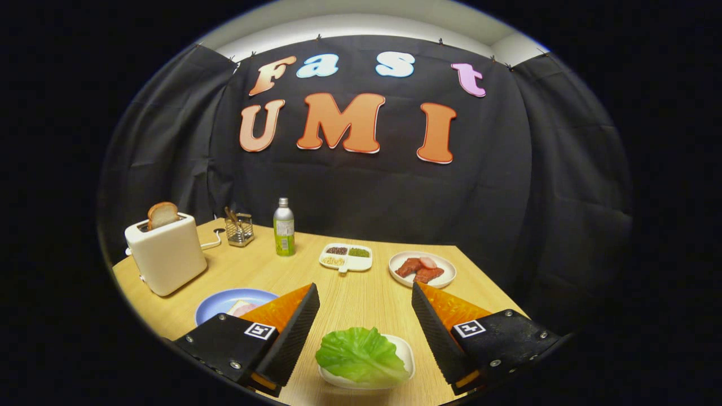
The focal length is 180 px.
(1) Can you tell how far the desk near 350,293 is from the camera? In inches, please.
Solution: About 15.0 in from the camera.
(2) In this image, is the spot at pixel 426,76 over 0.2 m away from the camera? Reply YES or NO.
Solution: YES
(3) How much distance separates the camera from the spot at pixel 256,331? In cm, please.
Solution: It's 5.7 cm away.
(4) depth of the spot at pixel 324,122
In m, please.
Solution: Around 0.686 m.
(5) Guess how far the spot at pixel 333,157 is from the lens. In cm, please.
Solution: Its depth is about 72.8 cm.
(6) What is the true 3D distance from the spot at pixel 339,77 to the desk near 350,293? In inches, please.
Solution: 37.5 in or so.
